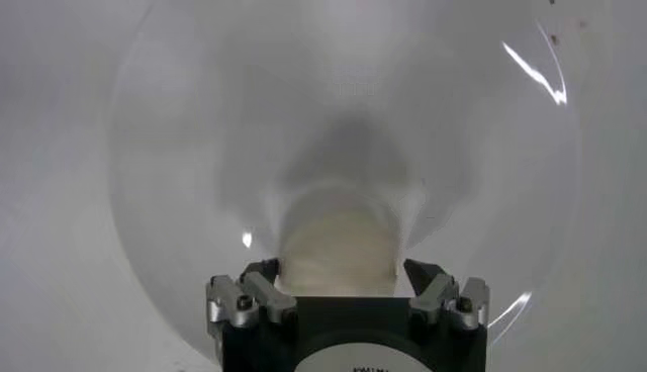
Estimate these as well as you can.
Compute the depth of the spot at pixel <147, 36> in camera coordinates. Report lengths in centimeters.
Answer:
20.1 centimeters
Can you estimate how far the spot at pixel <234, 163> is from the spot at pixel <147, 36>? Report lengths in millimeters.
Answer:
92 millimeters
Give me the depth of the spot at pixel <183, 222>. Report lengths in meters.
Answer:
0.221 meters
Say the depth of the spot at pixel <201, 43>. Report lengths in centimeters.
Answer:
21.3 centimeters
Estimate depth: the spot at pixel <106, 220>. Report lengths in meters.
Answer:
0.229 meters
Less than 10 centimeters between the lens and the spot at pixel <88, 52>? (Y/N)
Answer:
N
